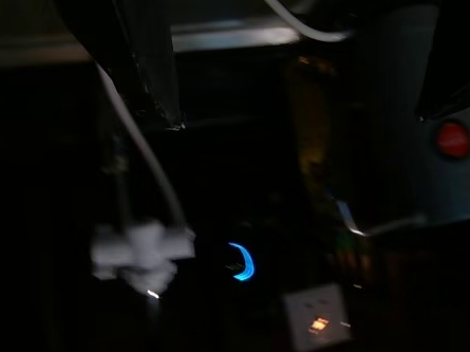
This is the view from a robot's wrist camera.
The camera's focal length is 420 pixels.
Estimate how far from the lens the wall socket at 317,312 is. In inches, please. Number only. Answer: 24.1
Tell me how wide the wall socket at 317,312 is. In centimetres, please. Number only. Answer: 8.6
